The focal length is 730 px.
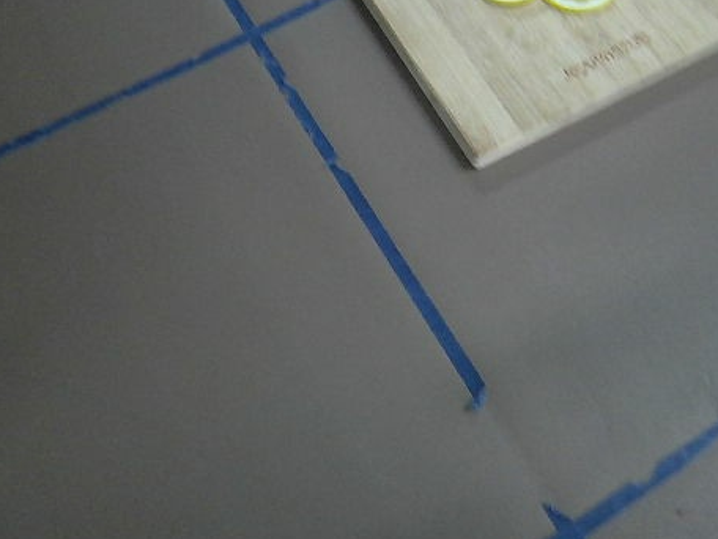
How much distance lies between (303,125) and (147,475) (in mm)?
244

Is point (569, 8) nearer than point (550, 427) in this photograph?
No

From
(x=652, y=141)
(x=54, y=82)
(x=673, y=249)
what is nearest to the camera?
(x=673, y=249)

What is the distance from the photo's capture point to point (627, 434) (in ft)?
1.347

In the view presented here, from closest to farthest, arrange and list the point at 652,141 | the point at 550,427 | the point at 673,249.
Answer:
the point at 550,427 → the point at 673,249 → the point at 652,141

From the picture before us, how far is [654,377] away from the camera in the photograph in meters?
0.421

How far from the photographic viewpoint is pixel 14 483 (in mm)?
430

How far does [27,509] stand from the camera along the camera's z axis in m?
0.424

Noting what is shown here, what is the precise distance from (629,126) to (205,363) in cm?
31.8

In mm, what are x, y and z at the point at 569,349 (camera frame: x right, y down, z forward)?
(125, 47, 431)

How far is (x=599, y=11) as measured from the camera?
0.501 metres

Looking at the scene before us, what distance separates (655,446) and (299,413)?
20.3 centimetres

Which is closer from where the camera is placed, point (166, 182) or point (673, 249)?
point (673, 249)

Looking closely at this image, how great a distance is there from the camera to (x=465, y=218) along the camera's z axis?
468 millimetres

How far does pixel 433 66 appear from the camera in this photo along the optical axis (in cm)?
49.6

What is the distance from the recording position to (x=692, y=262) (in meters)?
0.445

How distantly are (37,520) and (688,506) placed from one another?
358 millimetres

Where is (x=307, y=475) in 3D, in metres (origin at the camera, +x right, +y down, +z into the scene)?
(-0.028, 0.115, 0.418)

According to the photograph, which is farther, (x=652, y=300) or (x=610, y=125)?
(x=610, y=125)

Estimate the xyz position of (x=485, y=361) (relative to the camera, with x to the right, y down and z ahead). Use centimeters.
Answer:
(7.5, 5.5, 43.3)

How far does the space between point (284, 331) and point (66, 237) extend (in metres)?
0.161

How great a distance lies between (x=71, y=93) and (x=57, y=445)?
0.816 ft

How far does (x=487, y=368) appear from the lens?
432mm
